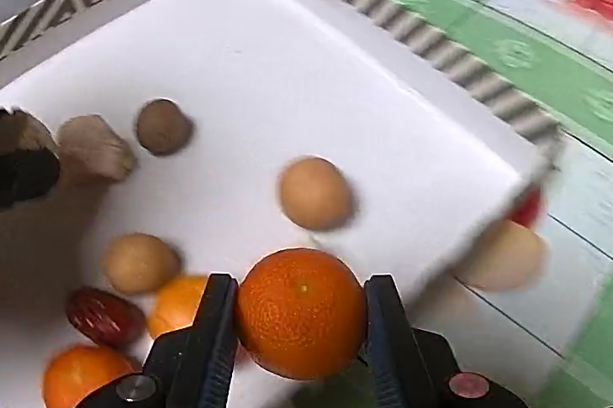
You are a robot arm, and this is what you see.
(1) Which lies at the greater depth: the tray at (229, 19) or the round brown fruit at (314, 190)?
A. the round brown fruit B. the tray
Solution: B.
